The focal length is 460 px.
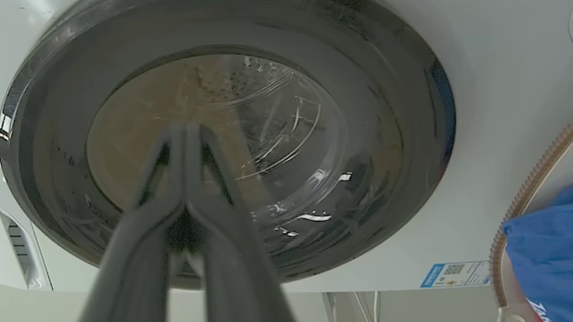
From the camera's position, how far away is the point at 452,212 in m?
0.685

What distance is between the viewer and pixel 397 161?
1.769ft

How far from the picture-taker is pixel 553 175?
0.545 meters

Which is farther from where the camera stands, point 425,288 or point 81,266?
point 425,288

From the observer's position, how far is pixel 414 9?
0.452 meters

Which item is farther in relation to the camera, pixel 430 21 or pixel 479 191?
pixel 479 191

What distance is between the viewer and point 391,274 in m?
0.775

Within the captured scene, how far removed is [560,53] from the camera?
52.6 centimetres

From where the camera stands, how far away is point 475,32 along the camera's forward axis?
19.04 inches

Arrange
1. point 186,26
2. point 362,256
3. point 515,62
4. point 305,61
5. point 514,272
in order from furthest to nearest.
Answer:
1. point 362,256
2. point 514,272
3. point 515,62
4. point 305,61
5. point 186,26

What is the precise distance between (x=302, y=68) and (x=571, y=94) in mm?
317

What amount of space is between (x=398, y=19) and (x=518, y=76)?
20.0 centimetres

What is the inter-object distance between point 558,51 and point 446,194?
21.5 centimetres

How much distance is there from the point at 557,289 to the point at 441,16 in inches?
12.48

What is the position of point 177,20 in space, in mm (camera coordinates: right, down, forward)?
(-89, -117, 365)

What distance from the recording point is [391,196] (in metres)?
0.582

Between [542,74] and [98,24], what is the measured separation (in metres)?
0.460

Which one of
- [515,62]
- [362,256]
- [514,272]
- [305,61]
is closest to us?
[305,61]

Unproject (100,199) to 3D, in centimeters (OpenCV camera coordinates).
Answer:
(-23.1, 5.1, 54.9)

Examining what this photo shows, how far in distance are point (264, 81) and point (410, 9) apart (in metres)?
0.163

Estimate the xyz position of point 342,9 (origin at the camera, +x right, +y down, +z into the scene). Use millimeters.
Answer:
(45, -126, 386)

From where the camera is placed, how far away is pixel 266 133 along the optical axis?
576 millimetres

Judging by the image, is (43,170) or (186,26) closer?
(186,26)
